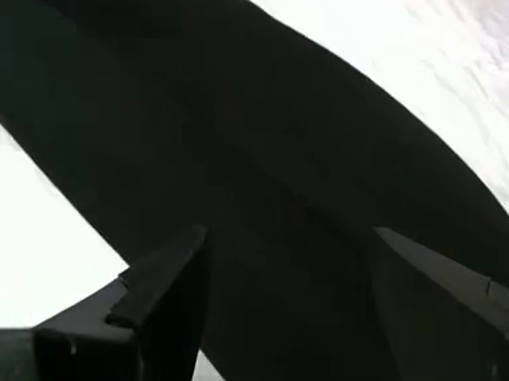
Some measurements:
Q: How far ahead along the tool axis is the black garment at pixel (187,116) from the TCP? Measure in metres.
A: 0.110
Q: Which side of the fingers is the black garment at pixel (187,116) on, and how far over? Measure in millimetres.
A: 40 to the left
